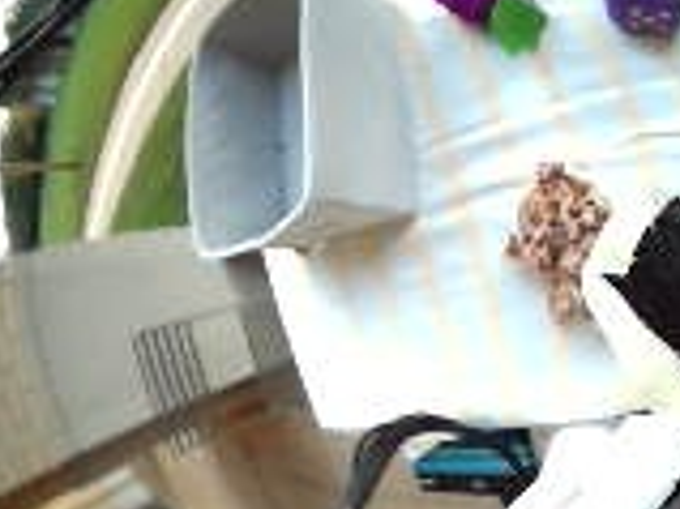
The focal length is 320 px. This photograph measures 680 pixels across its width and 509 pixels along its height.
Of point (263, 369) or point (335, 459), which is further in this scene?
point (335, 459)

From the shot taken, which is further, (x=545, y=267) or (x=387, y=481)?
(x=387, y=481)

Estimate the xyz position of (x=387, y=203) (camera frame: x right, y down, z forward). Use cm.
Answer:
(4.6, -5.3, 33.7)

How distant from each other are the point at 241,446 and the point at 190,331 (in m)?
1.769

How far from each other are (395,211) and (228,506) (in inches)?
165.21

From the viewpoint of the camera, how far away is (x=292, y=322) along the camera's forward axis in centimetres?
54.5

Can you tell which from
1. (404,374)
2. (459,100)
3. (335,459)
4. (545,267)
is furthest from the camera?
(335,459)

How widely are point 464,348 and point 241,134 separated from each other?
0.427 meters

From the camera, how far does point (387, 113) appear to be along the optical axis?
356 millimetres

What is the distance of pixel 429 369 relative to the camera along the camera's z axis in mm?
371

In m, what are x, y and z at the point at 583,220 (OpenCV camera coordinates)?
(0.174, -0.036, 0.202)

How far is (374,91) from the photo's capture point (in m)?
0.343

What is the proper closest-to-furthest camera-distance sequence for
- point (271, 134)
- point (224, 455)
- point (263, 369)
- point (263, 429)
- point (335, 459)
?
point (271, 134)
point (263, 369)
point (335, 459)
point (263, 429)
point (224, 455)

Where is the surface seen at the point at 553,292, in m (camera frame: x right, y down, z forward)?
(0.186, 0.025, 0.247)

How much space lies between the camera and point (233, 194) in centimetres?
46.8

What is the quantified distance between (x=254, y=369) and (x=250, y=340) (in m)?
0.300

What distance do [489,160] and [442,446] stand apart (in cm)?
41.3

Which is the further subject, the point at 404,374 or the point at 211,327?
the point at 211,327

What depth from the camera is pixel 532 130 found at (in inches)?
11.42

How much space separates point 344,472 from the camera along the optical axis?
164.0cm

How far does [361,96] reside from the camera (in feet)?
1.070

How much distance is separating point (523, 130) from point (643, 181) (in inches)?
4.99

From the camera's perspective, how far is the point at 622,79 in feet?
0.747
